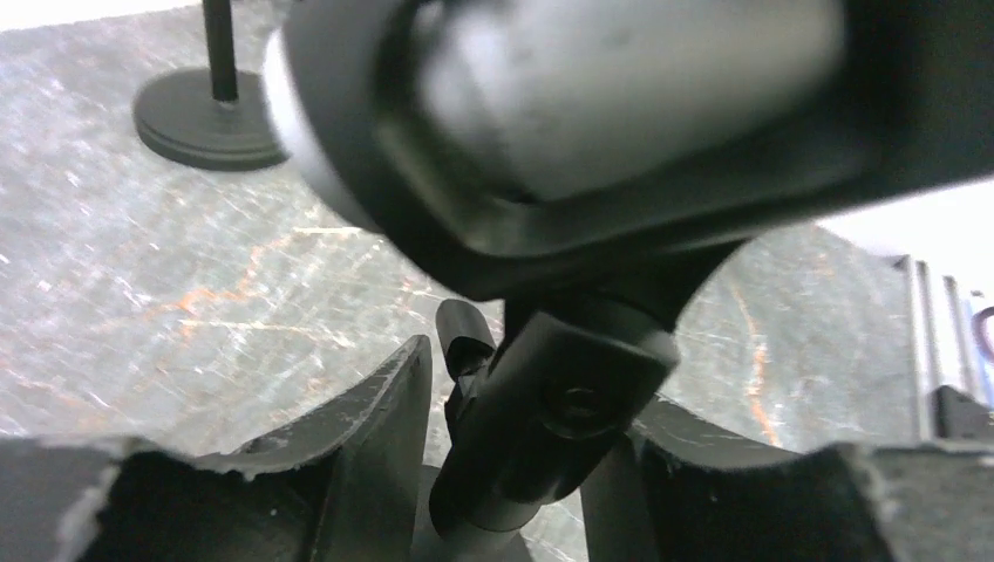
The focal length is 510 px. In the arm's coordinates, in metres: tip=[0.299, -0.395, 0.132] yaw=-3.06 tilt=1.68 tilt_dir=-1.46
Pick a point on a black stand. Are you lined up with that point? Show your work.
Black stand: pixel (209, 131)
Spot straight below the gripper: (436, 506)
Gap right in the image ~ -0.175 m
Gap up in the image ~ 0.212 m
Image right, in the arm's axes = (cos(yaw), sin(yaw)) = (cos(-3.06), sin(-3.06)) = (-0.997, -0.082)
Image up, in the arm's axes = (-sin(yaw), cos(yaw)) = (0.082, -0.997)
Move = gap right * image right + gap up * image up = -0.175 * (-0.997, -0.082) + 0.212 * (0.082, -0.997) = (0.192, -0.197) m
Goal = tip + move = (0.299, -0.395) + (0.192, -0.197) = (0.491, -0.592) m
Length of the move = sqrt(0.192**2 + (-0.197)**2) = 0.275 m
Lined up (within 0.02 m)? 0.275 >= 0.02, so no
